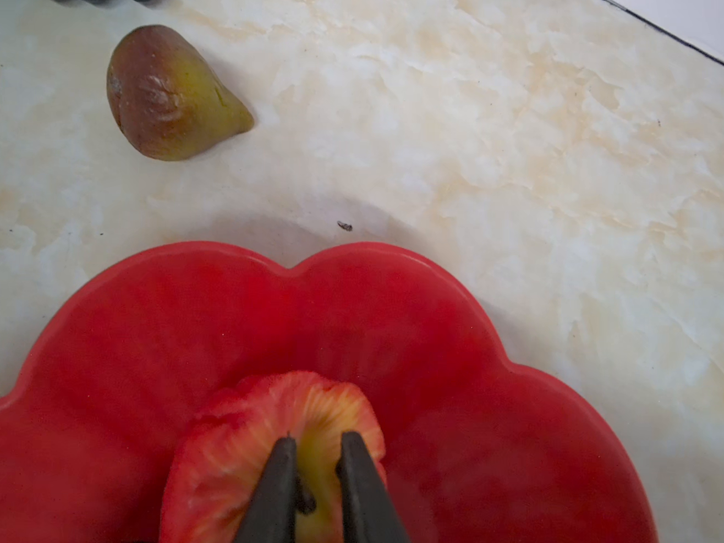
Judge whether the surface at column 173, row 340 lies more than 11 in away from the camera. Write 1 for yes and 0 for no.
0
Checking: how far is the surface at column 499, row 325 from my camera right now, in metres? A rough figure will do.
Roughly 0.21 m from the viewpoint.
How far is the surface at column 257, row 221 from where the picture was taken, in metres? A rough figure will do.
0.18 m from the camera.
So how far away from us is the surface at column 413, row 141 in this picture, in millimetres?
The depth is 226 mm.
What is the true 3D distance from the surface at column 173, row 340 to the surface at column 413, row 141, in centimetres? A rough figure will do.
About 17 cm.
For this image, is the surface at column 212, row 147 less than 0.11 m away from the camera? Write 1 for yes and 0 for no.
0
